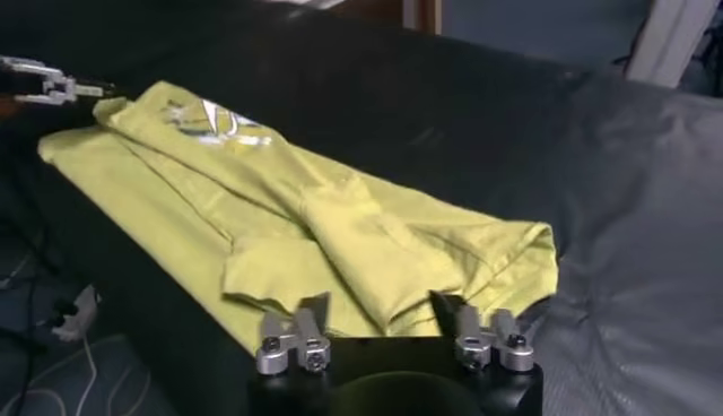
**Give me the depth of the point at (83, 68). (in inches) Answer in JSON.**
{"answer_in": 27.8}

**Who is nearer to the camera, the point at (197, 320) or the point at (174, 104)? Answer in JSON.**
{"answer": "point at (197, 320)"}

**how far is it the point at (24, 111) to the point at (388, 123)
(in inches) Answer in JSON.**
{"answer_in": 23.6}

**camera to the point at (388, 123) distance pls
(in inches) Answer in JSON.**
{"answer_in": 18.2}

